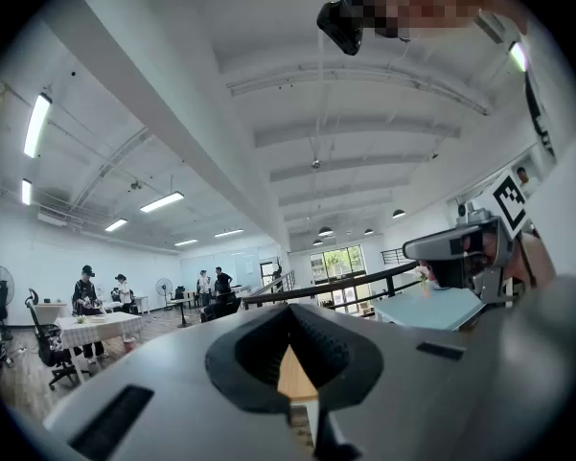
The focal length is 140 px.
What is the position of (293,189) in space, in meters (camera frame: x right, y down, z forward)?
(0.191, -1.372, 4.690)

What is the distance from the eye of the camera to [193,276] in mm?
5582

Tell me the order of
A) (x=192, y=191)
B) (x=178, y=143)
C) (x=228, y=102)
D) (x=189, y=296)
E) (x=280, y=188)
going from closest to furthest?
(x=178, y=143)
(x=228, y=102)
(x=192, y=191)
(x=280, y=188)
(x=189, y=296)

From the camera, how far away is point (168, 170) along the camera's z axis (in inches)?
101.65

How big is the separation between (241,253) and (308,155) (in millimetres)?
4835

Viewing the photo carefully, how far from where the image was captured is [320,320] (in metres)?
0.074

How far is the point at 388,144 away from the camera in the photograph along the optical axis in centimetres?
313.5

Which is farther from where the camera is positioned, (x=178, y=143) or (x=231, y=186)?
(x=231, y=186)

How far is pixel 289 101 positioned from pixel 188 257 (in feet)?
22.993

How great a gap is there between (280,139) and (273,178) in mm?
1434

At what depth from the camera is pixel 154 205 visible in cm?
242.1

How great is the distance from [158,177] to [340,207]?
6.182 metres

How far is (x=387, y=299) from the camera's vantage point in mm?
1288

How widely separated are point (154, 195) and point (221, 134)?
3503mm

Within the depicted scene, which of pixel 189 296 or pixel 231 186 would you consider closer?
pixel 231 186

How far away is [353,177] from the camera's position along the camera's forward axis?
4.471 meters

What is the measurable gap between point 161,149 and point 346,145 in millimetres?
4083

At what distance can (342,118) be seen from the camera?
2.324 m

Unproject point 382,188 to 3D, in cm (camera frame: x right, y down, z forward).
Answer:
(362.4, -161.6, 484.2)

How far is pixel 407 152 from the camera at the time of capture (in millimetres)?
3477

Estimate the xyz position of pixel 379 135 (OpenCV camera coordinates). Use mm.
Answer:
(2243, -2342, 2843)

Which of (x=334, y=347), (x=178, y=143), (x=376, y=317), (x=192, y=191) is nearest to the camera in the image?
(x=334, y=347)

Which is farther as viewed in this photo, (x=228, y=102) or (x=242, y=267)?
(x=242, y=267)
